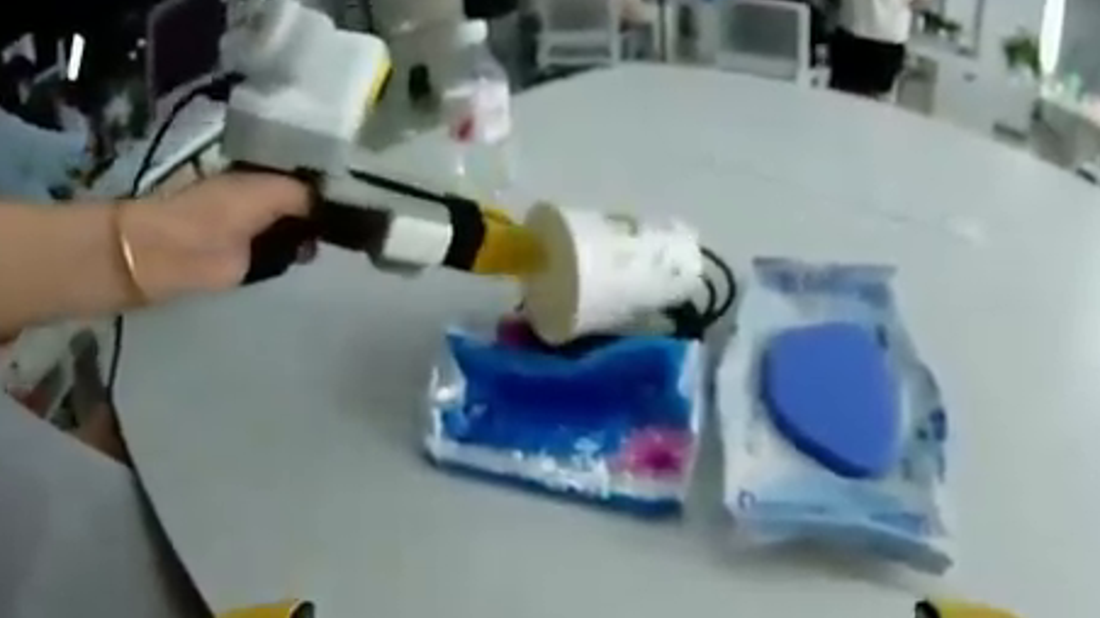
Suppose the image is mirrored top-to-bottom; is the white paper cup then positioned lower in it than the blue snack pack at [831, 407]?
Options: no | yes
yes
If the robot turns its camera a little to the right, does the blue snack pack move toward the middle of the view?
Options: yes | no
yes
If the blue snack pack swapped spots with whatever lies at the centre of the frame, would the blue snack pack head right or left?
Options: right | left
left
With the blue snack pack in the right hand and the white paper cup in the left, each pinched across its width, which hand has the smaller gap between its fingers, right arm or left arm?
Options: right arm | left arm
left arm
If a horizontal line swept down the image from its top edge, which would it touch first, the blue snack pack or the bottle at [473, 103]?
Options: the blue snack pack | the bottle
the bottle
If a lidar swept both from the same distance, which of the blue snack pack or the white paper cup would it hit with more beams?
Options: the white paper cup | the blue snack pack
the blue snack pack
